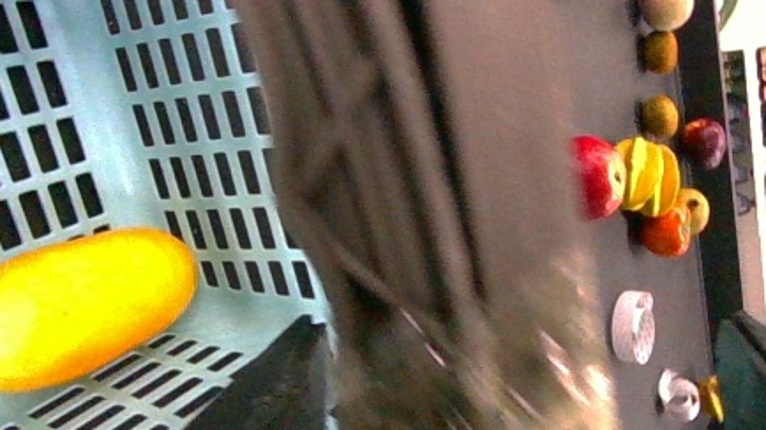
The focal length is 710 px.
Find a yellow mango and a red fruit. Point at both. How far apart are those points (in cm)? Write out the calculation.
Yellow mango: at (52, 314), depth ≈ 27.5 cm
Red fruit: at (664, 235), depth ≈ 104.6 cm
Difference in the image plane ≈ 47.5 cm
Depth difference = 104.6 − 27.5 = 77.1 cm
Distance = √(difference in the image plane² + depth difference²) = √(47.5² + 77.1²) = 90.6 cm
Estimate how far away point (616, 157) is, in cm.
78.7
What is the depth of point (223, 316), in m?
0.358
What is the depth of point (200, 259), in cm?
35.6
